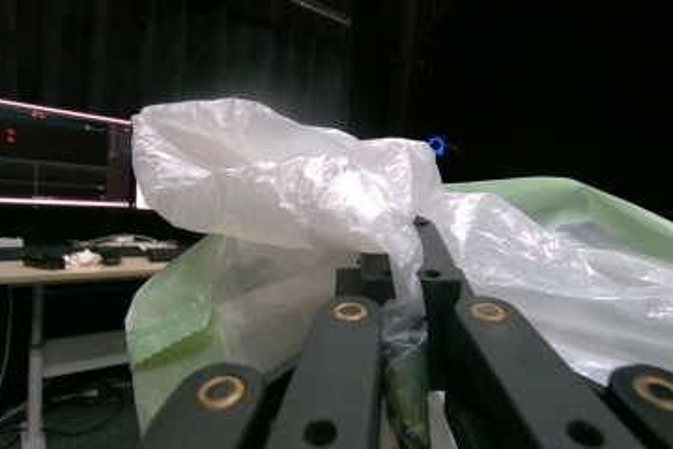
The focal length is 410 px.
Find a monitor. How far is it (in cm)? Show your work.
Pixel: (43, 156)
Opposite edges: (43, 205), (47, 108)
Apparent span = sqrt((47 - 43)^2 + (205 - 108)^2) = 97 px
True span ≈ 34.1 cm
Distance from the camera = focal length * true span / apparent span = 410 * 34.1 / 97 = 144.1 cm
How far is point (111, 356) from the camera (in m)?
1.63
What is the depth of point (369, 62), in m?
1.43
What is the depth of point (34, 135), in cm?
139.1
